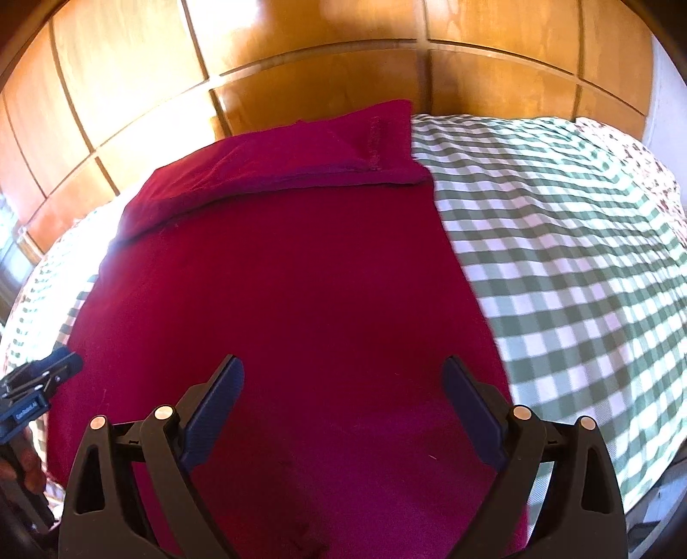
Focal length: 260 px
* **camera-to-spot at pixel (330, 385) distance:** 13.4 centimeters
* **the spot at pixel (465, 99) observed depth:** 38.3 centimeters
* **viewer distance to the spot at pixel (261, 353):** 15.0 centimeters
* **viewer distance to the spot at pixel (374, 174):** 23.0 centimeters
* **more distant of the spot at pixel (403, 195) / the spot at pixel (221, 305):** the spot at pixel (403, 195)
